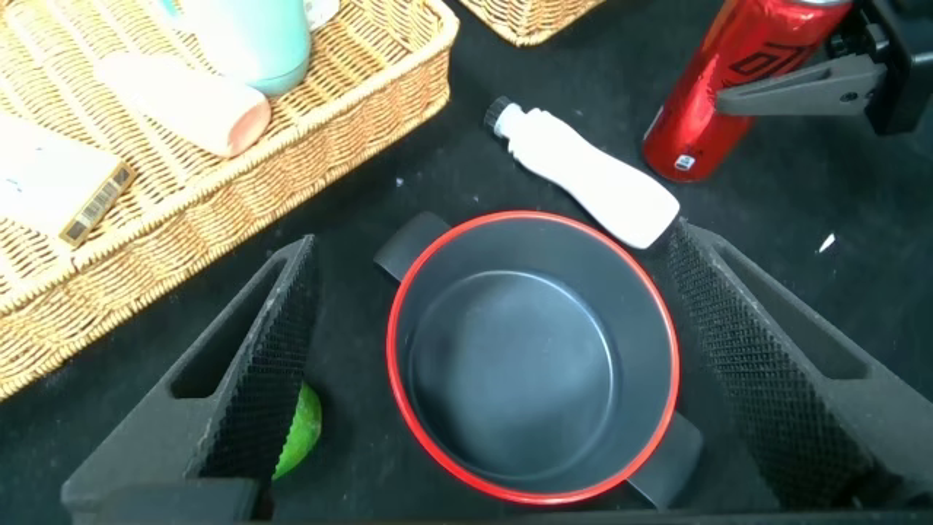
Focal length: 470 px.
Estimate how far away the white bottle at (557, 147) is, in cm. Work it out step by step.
True size ≈ 15.0 cm
Opposite edges: (496, 100), (664, 231)
Apparent size = sqrt((664 - 496)^2 + (231 - 100)^2) = 213 px
Depth = focal length * true size / apparent size = 470 * 15.0 / 213 = 33.1 cm
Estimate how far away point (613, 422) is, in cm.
27.2
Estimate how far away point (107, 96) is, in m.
0.344
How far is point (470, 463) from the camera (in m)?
0.271
